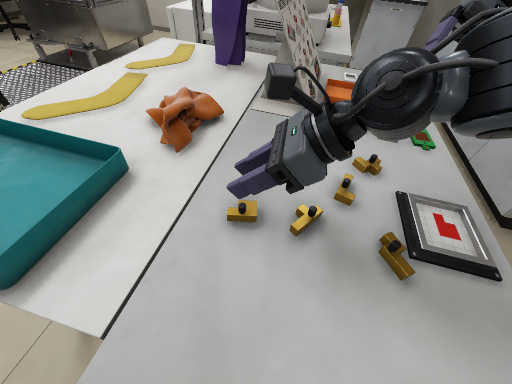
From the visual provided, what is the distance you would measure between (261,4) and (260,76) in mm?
465

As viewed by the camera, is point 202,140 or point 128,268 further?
point 202,140

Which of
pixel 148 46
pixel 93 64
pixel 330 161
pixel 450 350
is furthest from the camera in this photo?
pixel 93 64

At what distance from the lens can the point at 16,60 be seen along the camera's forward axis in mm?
2860

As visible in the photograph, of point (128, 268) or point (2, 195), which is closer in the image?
point (128, 268)

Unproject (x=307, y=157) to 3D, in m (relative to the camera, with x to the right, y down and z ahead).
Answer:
(0.053, -0.036, 0.229)

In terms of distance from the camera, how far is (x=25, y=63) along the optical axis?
2818 millimetres

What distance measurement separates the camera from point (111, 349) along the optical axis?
26.9cm

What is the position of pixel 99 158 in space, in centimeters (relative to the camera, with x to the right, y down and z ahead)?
(-33.9, -7.3, 48.0)

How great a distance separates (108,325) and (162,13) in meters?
5.230

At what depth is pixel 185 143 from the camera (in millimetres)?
533

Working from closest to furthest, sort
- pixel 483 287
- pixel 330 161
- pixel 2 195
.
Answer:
1. pixel 330 161
2. pixel 483 287
3. pixel 2 195

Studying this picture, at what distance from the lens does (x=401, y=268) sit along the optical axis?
1.132 feet

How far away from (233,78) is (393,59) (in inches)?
29.38

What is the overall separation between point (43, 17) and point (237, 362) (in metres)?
3.921

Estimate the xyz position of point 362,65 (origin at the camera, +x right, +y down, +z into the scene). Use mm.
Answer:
(1524, -1810, 3170)

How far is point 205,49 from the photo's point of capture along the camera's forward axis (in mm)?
1034

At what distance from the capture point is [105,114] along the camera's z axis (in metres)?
0.612

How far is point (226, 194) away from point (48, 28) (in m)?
3.707

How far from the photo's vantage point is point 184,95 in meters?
0.566

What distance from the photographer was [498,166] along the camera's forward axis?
159.1 centimetres

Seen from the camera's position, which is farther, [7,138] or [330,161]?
[7,138]

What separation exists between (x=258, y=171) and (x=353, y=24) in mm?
4262
